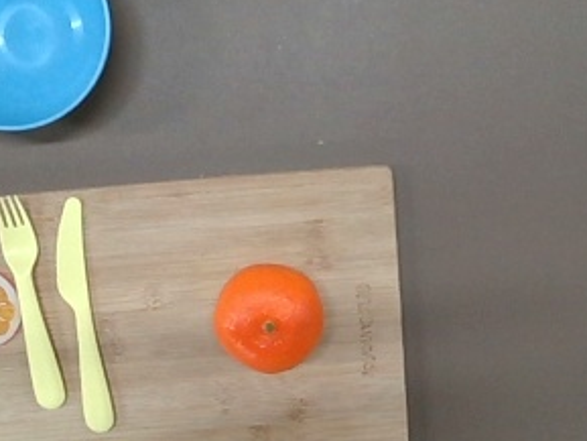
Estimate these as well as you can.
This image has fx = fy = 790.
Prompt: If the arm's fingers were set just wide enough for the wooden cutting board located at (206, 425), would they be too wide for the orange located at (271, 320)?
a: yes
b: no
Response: a

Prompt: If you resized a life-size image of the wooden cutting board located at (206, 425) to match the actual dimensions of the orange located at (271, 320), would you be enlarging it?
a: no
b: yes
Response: a

